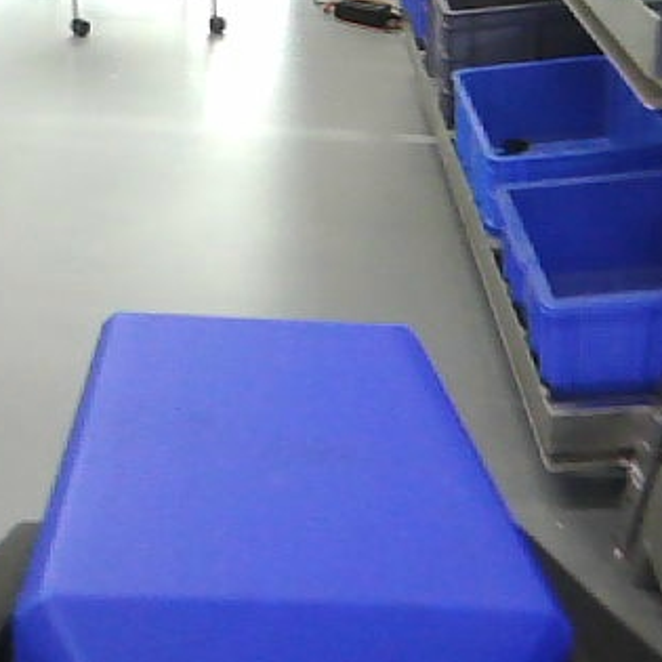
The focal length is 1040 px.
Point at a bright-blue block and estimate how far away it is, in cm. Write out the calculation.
Position in the image: (288, 621)
Opposite edges: (22, 596), (551, 596)
Apparent size = 551 - 22 = 529 px
True size ≈ 4.5 cm
Distance = focal length * true size / apparent size = 1040 * 4.5 / 529 = 8.8 cm
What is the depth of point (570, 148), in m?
2.11
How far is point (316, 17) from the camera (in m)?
3.42
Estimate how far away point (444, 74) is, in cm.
224.4
